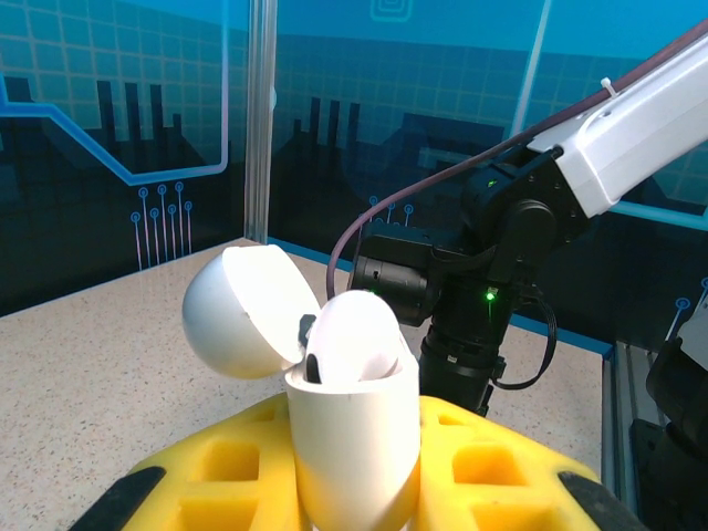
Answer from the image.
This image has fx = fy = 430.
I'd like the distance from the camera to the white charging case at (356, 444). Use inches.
2.5in
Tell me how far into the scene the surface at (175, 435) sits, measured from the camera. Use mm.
407mm
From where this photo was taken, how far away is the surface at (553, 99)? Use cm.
63.2cm
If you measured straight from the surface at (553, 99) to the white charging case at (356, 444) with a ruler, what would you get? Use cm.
69.7cm
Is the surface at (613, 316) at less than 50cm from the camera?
No
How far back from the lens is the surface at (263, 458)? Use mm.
68mm
